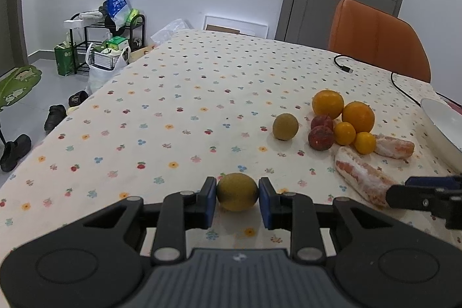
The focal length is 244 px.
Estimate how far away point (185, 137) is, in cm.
21.7
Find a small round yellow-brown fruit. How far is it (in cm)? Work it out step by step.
Location: (236, 192)
Edge pixels: (237, 172), (237, 212)
Size in the image = 212 - 172 = 40 px
Real size ≈ 2.5 cm
Distance from the camera = focal length * real size / size in the image = 244 * 2.5 / 40 = 15.2 cm
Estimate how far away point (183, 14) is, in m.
1.654
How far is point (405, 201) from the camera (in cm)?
14.4
